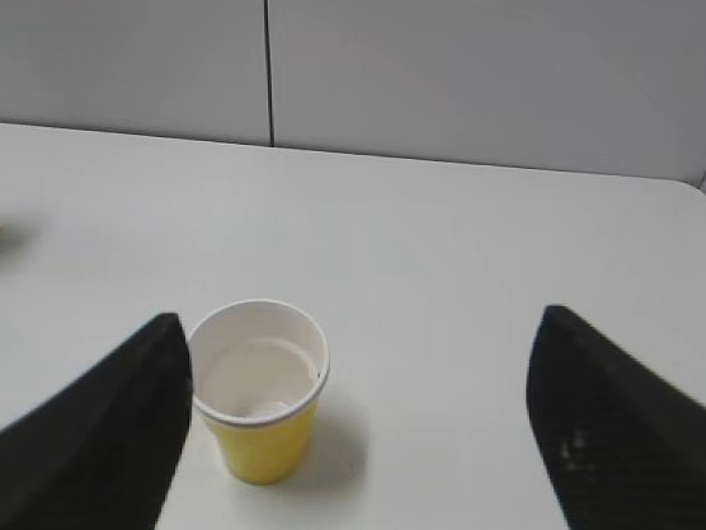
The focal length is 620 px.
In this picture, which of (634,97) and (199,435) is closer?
(199,435)

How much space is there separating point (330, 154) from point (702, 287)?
313mm

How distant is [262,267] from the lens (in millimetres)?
450

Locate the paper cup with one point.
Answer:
[263,407]

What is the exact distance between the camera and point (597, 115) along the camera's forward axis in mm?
504

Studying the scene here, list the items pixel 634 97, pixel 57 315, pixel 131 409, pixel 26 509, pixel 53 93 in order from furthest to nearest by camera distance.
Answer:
pixel 53 93
pixel 634 97
pixel 57 315
pixel 131 409
pixel 26 509

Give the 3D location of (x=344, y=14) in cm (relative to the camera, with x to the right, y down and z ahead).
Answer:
(-0.6, -19.0, 46.5)

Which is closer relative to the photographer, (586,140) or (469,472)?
(469,472)

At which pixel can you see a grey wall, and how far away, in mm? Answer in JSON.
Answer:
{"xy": [470, 55], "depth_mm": 478}

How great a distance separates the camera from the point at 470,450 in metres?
0.36

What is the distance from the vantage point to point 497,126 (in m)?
0.52

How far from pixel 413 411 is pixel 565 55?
0.29 m

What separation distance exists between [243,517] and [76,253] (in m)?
0.23

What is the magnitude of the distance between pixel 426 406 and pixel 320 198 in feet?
0.67

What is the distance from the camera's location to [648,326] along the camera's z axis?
42.4cm

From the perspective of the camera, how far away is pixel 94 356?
394 mm

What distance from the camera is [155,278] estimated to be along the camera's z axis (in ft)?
1.44

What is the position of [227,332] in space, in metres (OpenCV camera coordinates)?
(-0.065, 0.035, 0.330)

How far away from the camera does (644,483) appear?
0.265ft
